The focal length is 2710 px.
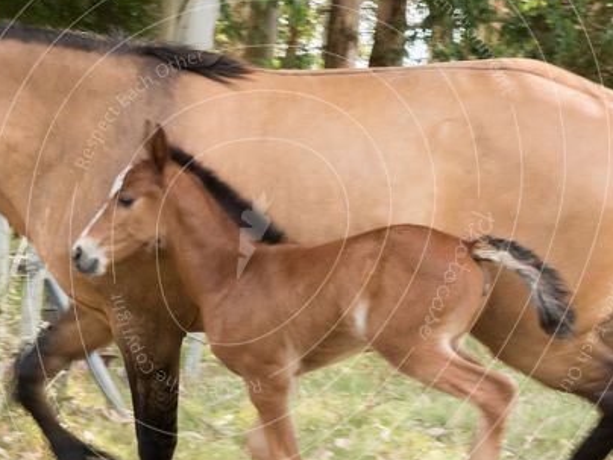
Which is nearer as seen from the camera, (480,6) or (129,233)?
(129,233)

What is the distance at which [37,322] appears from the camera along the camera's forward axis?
18.4m

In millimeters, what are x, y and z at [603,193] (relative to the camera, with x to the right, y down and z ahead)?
(1323, -162, 12127)

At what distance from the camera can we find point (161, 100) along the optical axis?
41.3 ft

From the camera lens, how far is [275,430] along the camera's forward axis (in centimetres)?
1134

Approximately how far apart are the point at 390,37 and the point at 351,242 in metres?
10.0

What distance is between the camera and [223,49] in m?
24.6

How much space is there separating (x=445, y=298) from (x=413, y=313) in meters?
0.14

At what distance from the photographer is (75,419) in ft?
56.1

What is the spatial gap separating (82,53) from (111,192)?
990 millimetres

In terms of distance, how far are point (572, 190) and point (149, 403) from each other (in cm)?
221

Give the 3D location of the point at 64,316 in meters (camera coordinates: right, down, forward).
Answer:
(-1.18, 0.42, 13.22)

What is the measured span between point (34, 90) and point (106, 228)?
53.0 inches

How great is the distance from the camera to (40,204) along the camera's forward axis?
492 inches

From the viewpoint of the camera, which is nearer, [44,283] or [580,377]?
[580,377]

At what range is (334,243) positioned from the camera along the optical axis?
11419 mm

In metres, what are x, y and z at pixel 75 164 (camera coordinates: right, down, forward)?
(-1.07, -0.30, 12.50)

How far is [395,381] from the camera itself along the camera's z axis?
20157mm

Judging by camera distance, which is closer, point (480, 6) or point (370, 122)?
point (370, 122)

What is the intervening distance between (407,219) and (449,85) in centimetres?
66

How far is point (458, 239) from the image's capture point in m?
11.2
